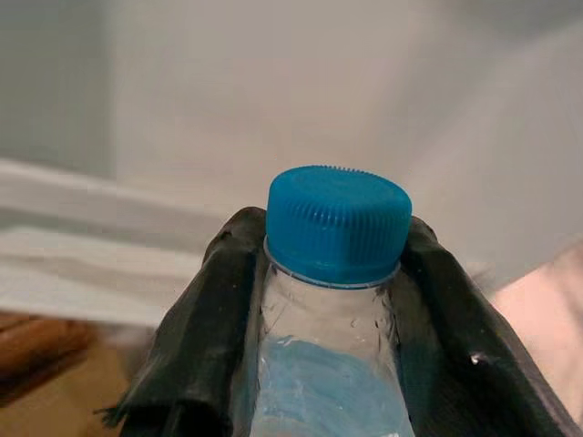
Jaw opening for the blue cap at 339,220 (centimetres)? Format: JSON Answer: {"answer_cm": 2.8}
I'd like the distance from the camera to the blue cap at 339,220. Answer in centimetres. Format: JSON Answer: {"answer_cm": 6.4}
